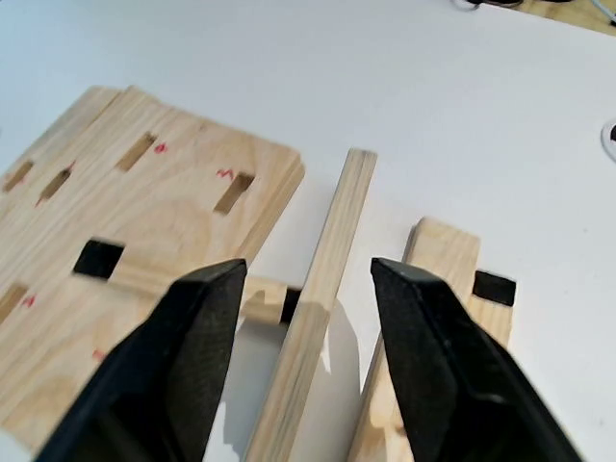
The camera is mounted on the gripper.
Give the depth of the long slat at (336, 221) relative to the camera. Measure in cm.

approx. 18.3 cm

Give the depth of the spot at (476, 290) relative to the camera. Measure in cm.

approx. 16.7 cm

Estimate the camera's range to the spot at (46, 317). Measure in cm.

approx. 15.9 cm

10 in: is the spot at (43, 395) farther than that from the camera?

no

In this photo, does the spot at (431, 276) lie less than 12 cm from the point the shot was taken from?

yes

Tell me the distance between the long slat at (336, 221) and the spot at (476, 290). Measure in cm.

approx. 9.0 cm

